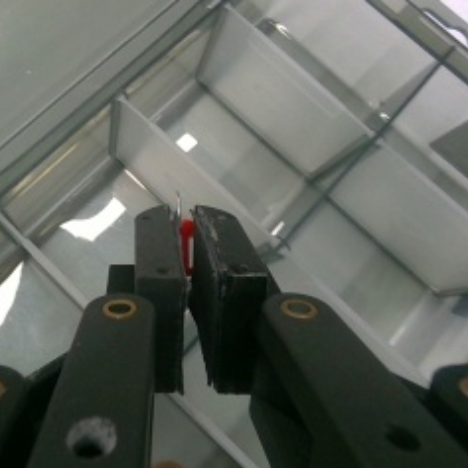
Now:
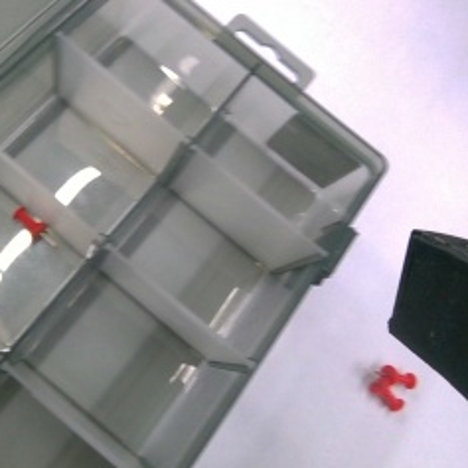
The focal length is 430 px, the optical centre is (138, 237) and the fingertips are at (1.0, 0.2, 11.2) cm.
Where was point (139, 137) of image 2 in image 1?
[294, 128]
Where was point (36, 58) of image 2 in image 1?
[200, 31]
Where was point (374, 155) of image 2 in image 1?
out of view
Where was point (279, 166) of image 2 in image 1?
[443, 172]
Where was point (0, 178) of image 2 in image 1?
[139, 166]
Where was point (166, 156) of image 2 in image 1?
[333, 152]
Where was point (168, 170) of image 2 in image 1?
[326, 168]
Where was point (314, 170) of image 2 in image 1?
out of view
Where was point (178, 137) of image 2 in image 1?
[362, 129]
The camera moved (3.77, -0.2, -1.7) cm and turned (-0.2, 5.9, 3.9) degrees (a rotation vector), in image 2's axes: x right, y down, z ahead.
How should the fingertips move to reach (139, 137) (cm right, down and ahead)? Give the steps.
Match in image 1: (294, 128)
Lens distortion: small
With the camera's turn undone = (294, 128) rotated by (0.2, -5.9, -3.9) degrees = (238, 121)
Parallax in x = 238 - 139 = 99 px
Pixels from centre = 238 - 138 = 100 px
Depth = (focal length × move right - pixels from centre × move ahead) / parallax = (430 × 3.77 - 100 × (-1.7)) / 99 = (1621.1 - (-170)) / 99 = 1791.1 / 99 = 18.1 cm
Right of the camera = (x - centre x) × depth / focal length = (139 - 138) × 18.1 / 430 = 0.0 cm
Down from the camera = (y - centre y) × depth / focal length = (137 - 237) × 18.1 / 430 = -4.2 cm
Offset = (right, down, depth) - fingertips = (0.0, -4.2, 18.1) - (1.0, 0.2, 11.2) = (-1.0, -4.4, 6.9) cm
Is that point where the fingertips would close? no
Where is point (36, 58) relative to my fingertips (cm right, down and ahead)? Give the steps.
Match in image 1: (200, 31)
Lens distortion: small
With the camera's turn undone = (200, 31) rotated by (0.2, -5.9, -3.9) degrees = (141, 29)
Parallax in x = 141 - 36 = 105 px
Pixels from centre = 141 - 138 = 3 px
Depth = (focal length × move right - pixels from centre × move ahead) / parallax = (430 × 3.77 - 3 × (-1.7)) / 105 = (1621.1 - (-5.1)) / 105 = 1626.2 / 105 = 15.5 cm
Right of the camera = (x - centre x) × depth / focal length = (36 - 138) × 15.5 / 430 = -3.7 cm
Down from the camera = (y - centre y) × depth / focal length = (58 - 237) × 15.5 / 430 = -6.5 cm
Offset = (right, down, depth) - fingertips = (-3.7, -6.5, 15.5) - (1.0, 0.2, 11.2) = (-4.7, -6.7, 4.3) cm
Is that point where the fingertips would close? no
